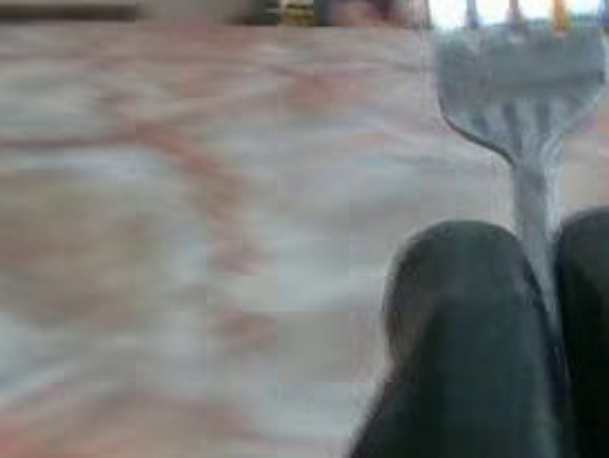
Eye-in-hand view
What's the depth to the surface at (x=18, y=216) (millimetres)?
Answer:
Approx. 476 millimetres
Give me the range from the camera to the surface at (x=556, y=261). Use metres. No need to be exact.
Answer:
Approx. 0.09 metres
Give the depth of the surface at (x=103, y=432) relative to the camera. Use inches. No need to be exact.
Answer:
Approx. 12 inches
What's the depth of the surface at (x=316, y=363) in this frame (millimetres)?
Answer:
Approx. 337 millimetres
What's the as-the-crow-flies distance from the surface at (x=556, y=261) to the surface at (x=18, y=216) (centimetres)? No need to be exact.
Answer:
Approx. 42 centimetres
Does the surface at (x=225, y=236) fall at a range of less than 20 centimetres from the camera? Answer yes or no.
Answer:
No
